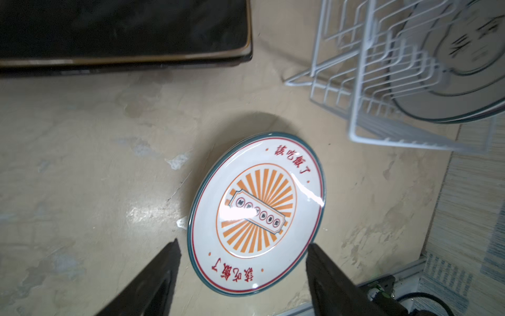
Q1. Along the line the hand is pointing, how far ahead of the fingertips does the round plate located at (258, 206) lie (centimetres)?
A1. around 11.8 centimeters

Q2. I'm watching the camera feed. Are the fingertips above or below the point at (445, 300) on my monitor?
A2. above

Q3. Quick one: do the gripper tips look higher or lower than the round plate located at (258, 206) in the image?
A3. lower

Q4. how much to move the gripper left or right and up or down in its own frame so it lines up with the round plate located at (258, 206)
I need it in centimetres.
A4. 2.3 centimeters right; 7.7 centimeters down

